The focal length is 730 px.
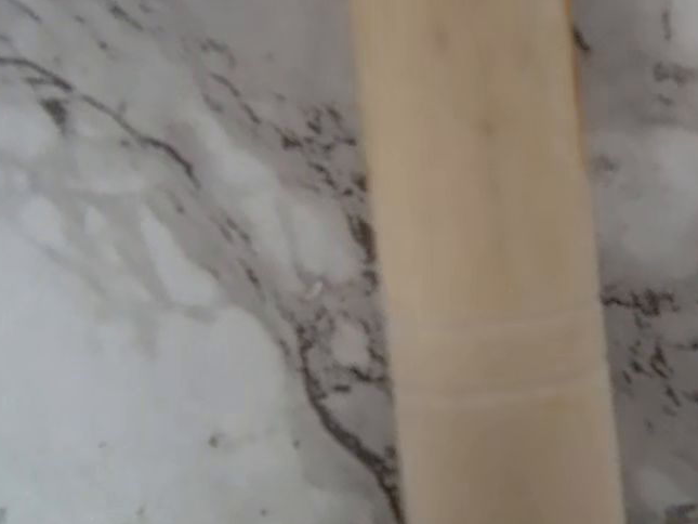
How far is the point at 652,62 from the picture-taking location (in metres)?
0.09

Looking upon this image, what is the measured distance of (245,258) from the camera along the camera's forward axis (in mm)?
99

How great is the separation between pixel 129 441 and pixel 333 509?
28mm

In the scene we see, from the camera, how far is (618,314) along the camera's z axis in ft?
0.30

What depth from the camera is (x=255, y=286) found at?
0.325ft

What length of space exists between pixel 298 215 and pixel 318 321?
0.01m

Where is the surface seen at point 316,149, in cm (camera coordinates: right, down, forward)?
(-0.3, -1.3, 9.6)

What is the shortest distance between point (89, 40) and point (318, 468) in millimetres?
59

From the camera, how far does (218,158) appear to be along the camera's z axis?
0.10 m

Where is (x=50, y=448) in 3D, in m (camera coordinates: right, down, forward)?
(-0.037, 0.023, 0.105)

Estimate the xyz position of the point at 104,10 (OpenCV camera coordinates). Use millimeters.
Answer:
(-29, -29, 98)

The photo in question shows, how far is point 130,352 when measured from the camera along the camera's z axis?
0.336ft

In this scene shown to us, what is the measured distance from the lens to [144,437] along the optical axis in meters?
0.10

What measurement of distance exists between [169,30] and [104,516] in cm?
6.0

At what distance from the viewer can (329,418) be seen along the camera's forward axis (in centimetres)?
9.9

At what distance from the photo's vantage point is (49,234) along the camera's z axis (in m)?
0.10
